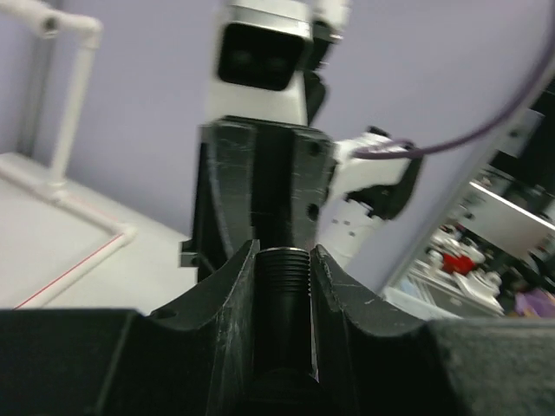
Say how much deeper the surface at x=26, y=87 sits than the surface at x=17, y=393.
by 79.2 centimeters

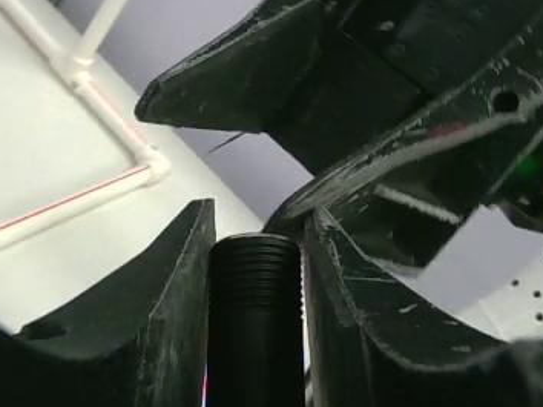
Say how much deeper the surface at x=220, y=26 sits than the surface at x=379, y=195.
by 72.9 centimeters

